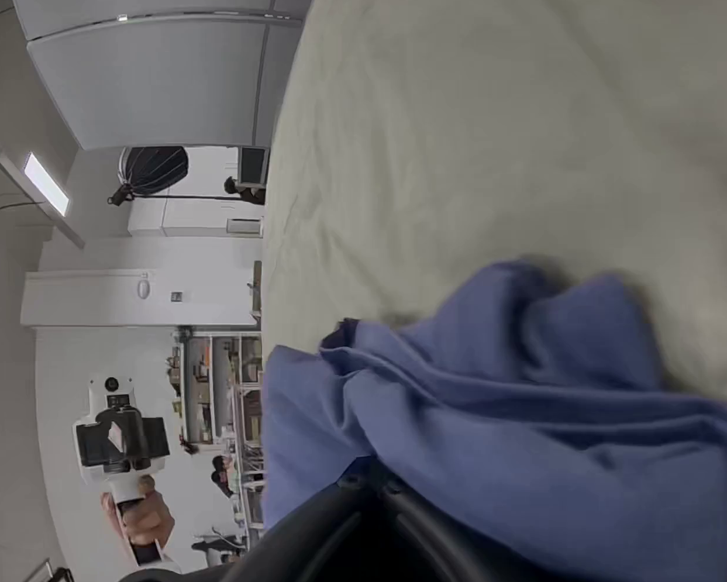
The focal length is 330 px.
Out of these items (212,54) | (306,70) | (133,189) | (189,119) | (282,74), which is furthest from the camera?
(133,189)

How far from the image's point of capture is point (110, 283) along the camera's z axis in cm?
492.8

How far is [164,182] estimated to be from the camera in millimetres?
3114

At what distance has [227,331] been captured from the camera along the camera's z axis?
226.44 inches

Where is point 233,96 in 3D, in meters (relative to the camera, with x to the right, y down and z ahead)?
(-0.690, -1.040, 1.508)

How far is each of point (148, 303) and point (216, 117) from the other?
15.333 ft

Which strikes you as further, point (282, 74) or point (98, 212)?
point (98, 212)

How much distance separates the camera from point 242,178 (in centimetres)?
417.1

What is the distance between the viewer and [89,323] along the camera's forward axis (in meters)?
4.606

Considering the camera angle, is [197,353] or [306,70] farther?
[197,353]

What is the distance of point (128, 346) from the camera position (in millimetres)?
5113

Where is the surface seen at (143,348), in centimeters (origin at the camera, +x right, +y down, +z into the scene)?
(-405.2, 96.2, 521.0)

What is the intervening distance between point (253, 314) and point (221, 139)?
384.0 centimetres

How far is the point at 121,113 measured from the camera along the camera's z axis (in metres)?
1.412

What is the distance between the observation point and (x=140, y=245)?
544.0 centimetres

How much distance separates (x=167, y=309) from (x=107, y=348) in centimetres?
151.3

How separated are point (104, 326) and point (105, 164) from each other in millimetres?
3826

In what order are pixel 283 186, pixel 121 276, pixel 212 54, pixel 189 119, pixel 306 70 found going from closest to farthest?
pixel 306 70 < pixel 283 186 < pixel 212 54 < pixel 189 119 < pixel 121 276

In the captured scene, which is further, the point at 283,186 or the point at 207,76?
the point at 207,76

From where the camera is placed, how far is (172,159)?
3.023 m

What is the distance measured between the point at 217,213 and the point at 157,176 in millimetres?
2878

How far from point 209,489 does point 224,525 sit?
2.320 ft

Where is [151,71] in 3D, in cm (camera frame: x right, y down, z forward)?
(-104.0, -110.1, 120.2)
